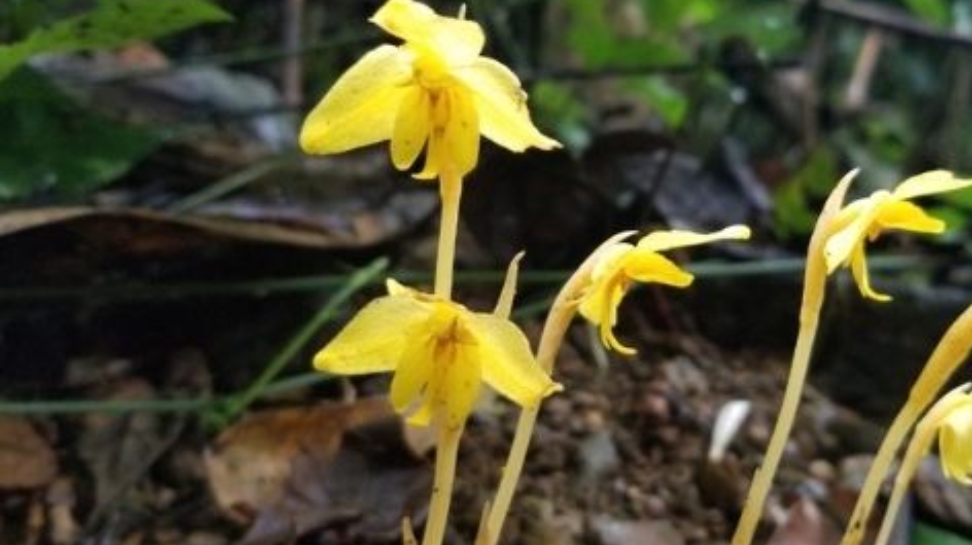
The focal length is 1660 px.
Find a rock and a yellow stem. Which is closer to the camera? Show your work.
Rock: pixel (641, 541), depth: about 26.4 cm
Yellow stem: pixel (447, 233), depth: about 20.7 cm
Depths: 20.7 < 26.4
Closer: yellow stem
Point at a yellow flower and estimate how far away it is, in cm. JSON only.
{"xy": [425, 97], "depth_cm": 20.3}
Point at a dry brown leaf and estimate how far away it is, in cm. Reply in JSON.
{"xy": [276, 449], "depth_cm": 27.1}
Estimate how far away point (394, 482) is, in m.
0.263
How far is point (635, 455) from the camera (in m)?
0.293
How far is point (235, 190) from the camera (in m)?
0.320
